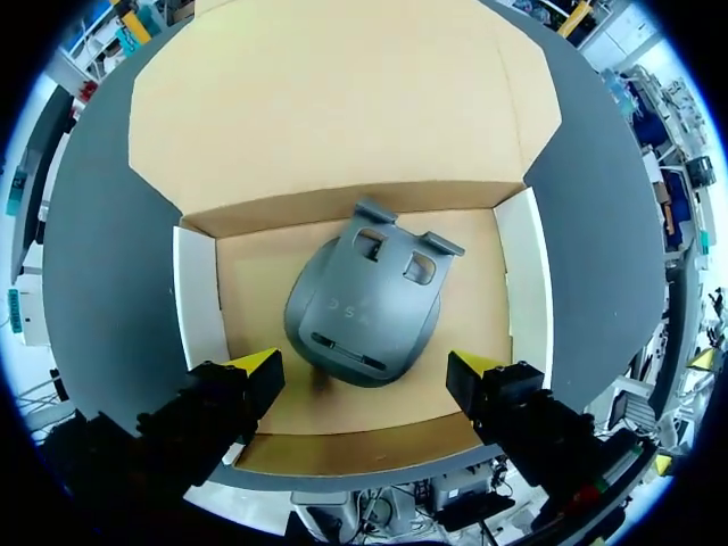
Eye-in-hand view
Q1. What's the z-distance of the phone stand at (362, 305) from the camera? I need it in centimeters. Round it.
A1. about 11 centimeters

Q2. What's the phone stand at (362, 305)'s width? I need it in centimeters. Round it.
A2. about 8 centimeters

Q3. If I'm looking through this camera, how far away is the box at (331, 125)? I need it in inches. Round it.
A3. about 3 inches

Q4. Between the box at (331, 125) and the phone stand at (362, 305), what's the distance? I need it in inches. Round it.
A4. about 3 inches

